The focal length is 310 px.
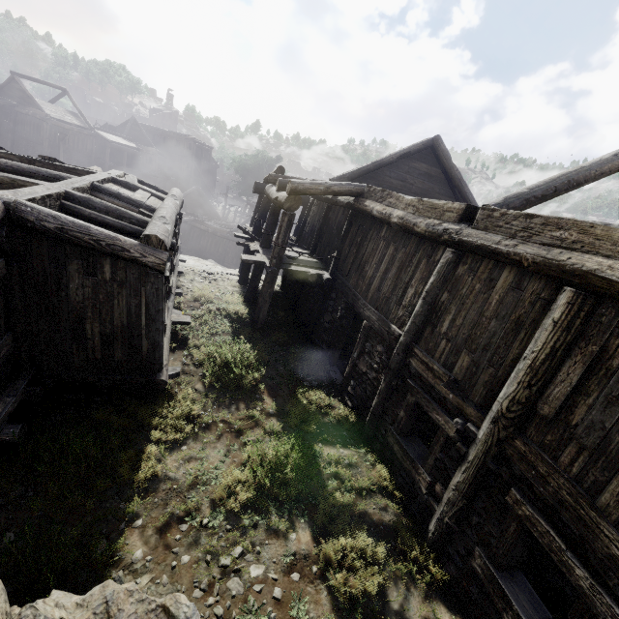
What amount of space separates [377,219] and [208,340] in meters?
6.13

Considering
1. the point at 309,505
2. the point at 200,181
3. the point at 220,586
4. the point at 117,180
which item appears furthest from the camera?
the point at 200,181

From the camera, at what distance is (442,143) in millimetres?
14109

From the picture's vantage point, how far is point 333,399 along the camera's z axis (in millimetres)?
8508

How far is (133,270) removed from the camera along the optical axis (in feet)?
18.9

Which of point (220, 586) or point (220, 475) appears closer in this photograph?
point (220, 586)

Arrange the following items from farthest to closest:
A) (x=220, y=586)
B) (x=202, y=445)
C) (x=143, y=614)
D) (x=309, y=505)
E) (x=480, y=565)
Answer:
(x=202, y=445) → (x=309, y=505) → (x=480, y=565) → (x=220, y=586) → (x=143, y=614)

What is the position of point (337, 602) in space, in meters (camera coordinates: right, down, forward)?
(0.38, 4.05, 4.28)

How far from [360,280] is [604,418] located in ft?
20.3

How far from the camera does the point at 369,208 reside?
9.04 m

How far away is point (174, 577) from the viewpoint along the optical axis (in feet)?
13.3

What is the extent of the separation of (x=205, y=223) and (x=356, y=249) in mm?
26544

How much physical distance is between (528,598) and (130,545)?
5.39 meters

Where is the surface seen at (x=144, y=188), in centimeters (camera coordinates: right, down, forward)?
(-586, -431, 1100)

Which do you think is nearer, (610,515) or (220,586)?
(610,515)

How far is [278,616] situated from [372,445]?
12.5 ft

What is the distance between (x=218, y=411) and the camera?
699cm

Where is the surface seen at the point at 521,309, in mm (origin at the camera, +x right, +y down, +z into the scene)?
(3162, -7, 4609)

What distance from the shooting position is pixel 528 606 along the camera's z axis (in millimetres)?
4000

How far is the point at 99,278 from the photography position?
5.64 metres

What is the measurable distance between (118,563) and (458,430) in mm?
5303

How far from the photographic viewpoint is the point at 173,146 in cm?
4875
